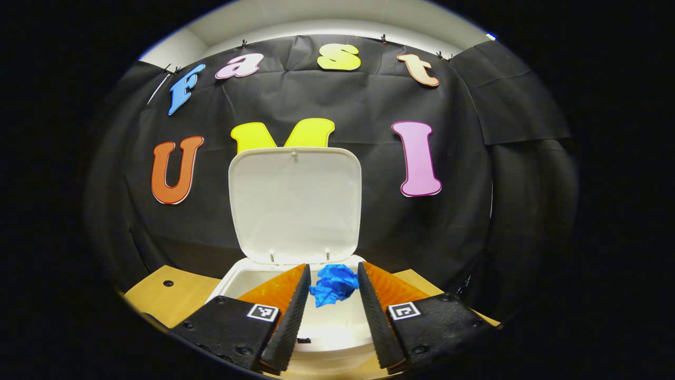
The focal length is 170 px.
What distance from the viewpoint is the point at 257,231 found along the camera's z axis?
0.699 ft

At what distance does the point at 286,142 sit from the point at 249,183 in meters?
0.32

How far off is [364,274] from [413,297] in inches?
1.93

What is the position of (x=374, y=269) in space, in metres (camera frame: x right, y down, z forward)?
(0.032, 0.069, 0.122)

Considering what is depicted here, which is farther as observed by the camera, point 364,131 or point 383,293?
point 364,131

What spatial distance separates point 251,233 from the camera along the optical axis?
0.21 m

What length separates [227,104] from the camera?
0.42 meters

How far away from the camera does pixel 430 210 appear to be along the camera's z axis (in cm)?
53.9

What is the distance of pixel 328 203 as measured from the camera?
224mm

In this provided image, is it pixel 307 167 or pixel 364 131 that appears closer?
pixel 307 167

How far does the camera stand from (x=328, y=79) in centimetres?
50.0

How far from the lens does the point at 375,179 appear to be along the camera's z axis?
1.957ft

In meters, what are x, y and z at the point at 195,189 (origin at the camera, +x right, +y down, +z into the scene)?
(-0.447, -0.018, 0.406)

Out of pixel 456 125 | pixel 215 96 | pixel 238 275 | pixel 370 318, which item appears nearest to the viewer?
pixel 370 318

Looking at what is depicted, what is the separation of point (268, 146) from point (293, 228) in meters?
0.35

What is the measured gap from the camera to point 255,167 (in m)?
0.20

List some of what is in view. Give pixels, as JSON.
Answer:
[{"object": "crumpled paper", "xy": [333, 285]}, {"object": "open bin", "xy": [337, 327]}]

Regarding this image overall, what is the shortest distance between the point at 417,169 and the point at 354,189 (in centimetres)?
42.9
